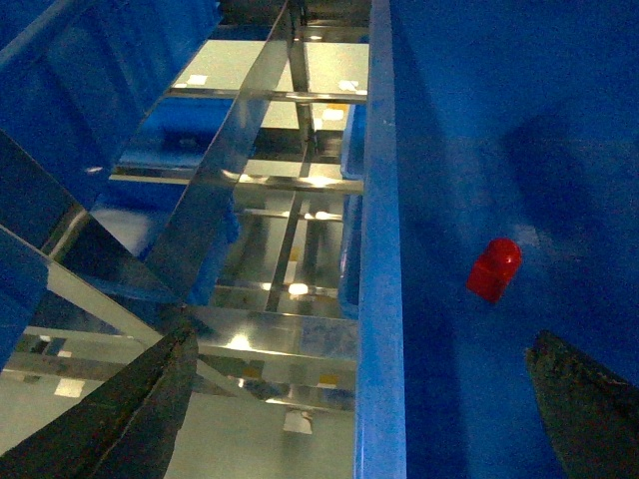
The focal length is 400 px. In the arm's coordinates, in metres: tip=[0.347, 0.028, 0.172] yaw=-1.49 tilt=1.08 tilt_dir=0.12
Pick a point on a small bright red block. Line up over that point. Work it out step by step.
Small bright red block: at (493, 269)
Spot straight below the gripper: (361, 392)
Offset right in the image: about 0.114 m
Offset up in the image: about 0.128 m
Image right, in the arm's axes = (cos(yaw), sin(yaw)) = (cos(-1.49), sin(-1.49)) = (0.081, -0.997)
Image up, in the arm's axes = (-sin(yaw), cos(yaw)) = (0.997, 0.081)
Move = offset right * image right + offset up * image up = 0.114 * (0.081, -0.997) + 0.128 * (0.997, 0.081) = (0.137, -0.103) m
New position = tip + move = (0.347, 0.028) + (0.137, -0.103) = (0.484, -0.075) m
Distance to move = sqrt(0.137^2 + (-0.103)^2) = 0.171 m
Lined up to begin with (within 0.02 m)? 0.171 >= 0.02, so no
